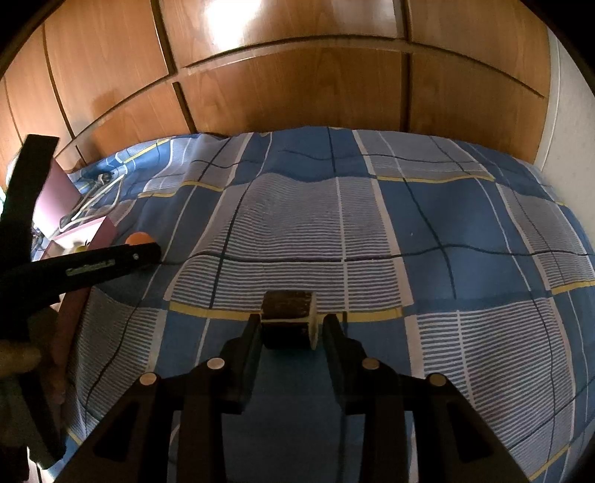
The depth of the orange fruit at 136,238 is 7.2 inches.
The depth of the spot at 263,170 is 10.2 inches.
The depth of the spot at 230,189 is 9.7 inches.
The depth of the spot at 239,249 is 7.2 inches.
The depth of the spot at 302,244 is 7.1 inches.
The depth of the spot at 444,262 is 5.6 inches.
The spot at 166,308 appears at a camera distance of 6.1 inches.
The distance from the orange fruit at 136,238 to the spot at 444,262 is 10.5 inches.
